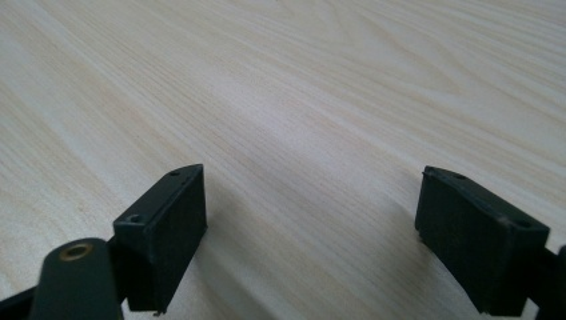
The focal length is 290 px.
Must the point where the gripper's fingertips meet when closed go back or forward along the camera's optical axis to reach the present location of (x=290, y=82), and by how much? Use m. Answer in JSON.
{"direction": "forward", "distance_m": 0.025}

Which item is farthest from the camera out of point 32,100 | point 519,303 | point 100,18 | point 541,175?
point 100,18

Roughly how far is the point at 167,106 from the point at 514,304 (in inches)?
5.30

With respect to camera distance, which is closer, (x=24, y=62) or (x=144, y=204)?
(x=144, y=204)

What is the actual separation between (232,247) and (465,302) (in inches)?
2.99

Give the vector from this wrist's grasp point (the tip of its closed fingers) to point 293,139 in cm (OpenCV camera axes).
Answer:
(-0.5, -1.5, 0.9)

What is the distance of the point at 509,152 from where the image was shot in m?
0.12

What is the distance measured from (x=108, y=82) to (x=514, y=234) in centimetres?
16.1

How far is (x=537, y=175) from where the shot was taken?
0.11 m

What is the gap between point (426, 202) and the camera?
8.3 cm

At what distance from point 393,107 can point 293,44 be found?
6.1 centimetres

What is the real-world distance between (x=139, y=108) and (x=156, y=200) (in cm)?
7.9

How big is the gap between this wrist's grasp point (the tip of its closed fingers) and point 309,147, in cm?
1.3

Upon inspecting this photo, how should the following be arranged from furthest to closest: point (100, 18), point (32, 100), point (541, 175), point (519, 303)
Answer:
point (100, 18)
point (32, 100)
point (541, 175)
point (519, 303)

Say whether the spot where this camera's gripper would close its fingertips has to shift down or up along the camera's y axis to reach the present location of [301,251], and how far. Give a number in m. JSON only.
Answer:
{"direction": "down", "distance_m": 0.024}

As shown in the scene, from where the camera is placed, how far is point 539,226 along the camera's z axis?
5.9 centimetres

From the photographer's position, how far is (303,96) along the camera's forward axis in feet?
0.43

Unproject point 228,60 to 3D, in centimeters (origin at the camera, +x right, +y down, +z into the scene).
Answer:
(-2.7, -5.0, 14.5)

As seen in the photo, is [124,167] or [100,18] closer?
[124,167]

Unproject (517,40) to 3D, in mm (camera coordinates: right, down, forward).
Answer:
(123, -63, 151)

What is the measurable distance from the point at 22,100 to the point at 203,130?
0.09m

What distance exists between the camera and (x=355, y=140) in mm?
120

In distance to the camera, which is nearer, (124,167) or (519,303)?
(519,303)

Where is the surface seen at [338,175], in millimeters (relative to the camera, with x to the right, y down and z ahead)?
(22, 6, 112)

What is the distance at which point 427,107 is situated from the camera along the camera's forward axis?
0.424 feet

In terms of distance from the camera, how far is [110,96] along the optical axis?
0.13 meters

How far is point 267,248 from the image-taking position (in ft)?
0.32
